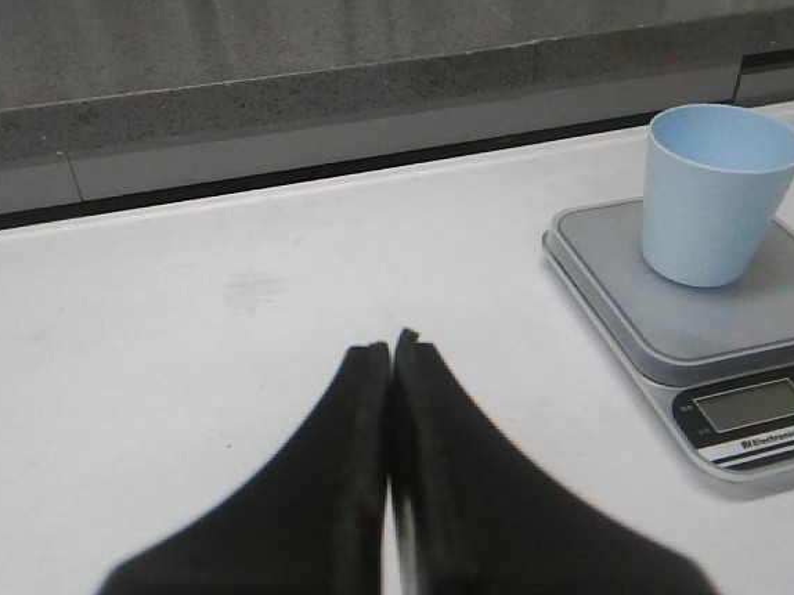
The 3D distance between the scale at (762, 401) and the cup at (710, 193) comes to 10.8 cm.
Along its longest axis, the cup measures 10.3 cm.
